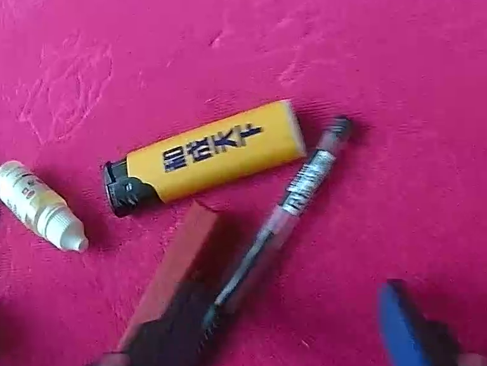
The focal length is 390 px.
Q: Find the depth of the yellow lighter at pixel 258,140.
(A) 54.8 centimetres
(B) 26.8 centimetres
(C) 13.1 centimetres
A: (C) 13.1 centimetres
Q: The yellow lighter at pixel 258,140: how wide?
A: 2.2 centimetres
